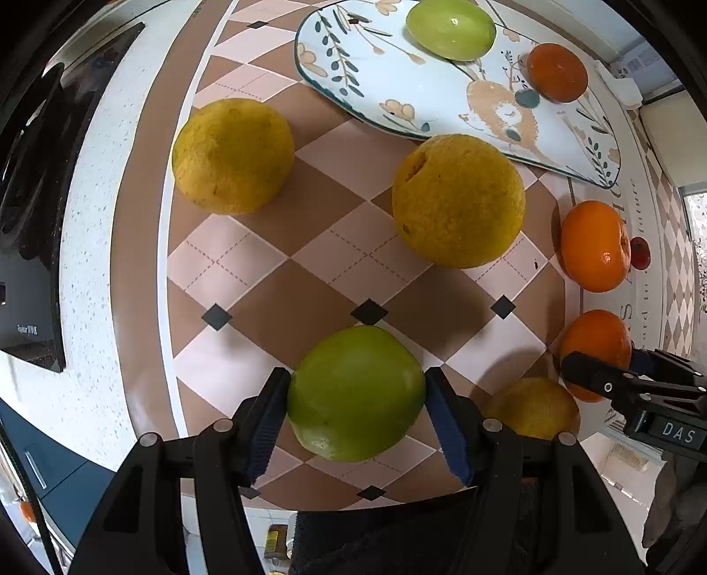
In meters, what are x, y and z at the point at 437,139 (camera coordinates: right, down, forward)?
(0.034, -0.066, 0.093)

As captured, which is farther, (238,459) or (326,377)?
(326,377)

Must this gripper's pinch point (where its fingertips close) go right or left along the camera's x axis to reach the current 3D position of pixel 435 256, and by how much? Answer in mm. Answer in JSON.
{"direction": "right", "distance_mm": 33}

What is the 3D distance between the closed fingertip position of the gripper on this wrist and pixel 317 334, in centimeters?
2.8

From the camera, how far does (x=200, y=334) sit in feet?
0.44

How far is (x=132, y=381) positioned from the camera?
131 mm

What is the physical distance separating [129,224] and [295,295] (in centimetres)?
12.8

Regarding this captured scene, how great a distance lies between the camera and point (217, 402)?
0.14 m

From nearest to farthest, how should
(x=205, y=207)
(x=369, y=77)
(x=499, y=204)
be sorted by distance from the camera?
(x=499, y=204) < (x=205, y=207) < (x=369, y=77)

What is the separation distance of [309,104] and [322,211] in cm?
7.5

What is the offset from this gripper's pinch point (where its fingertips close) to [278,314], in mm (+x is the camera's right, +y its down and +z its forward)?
(-40, -27, 8)

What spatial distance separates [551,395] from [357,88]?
0.680 feet

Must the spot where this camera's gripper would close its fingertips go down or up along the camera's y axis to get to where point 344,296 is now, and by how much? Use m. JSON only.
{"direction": "up", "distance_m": 0.037}

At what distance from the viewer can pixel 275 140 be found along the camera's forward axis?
9.5 centimetres

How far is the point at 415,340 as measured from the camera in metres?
0.14

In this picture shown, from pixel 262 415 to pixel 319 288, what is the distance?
76 millimetres

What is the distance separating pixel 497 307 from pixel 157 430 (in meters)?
0.24

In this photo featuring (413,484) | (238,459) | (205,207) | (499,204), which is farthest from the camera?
(413,484)

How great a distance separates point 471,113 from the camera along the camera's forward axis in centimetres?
13.4

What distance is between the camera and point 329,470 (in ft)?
0.47

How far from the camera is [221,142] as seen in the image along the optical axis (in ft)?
0.27

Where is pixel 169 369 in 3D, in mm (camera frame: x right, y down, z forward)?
(-114, 42, 134)

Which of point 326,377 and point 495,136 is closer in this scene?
point 326,377

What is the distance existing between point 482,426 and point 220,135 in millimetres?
137

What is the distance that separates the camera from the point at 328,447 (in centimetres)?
9.8

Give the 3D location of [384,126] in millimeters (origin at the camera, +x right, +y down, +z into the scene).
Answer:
(14, -83, 110)

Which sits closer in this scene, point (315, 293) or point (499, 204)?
point (499, 204)
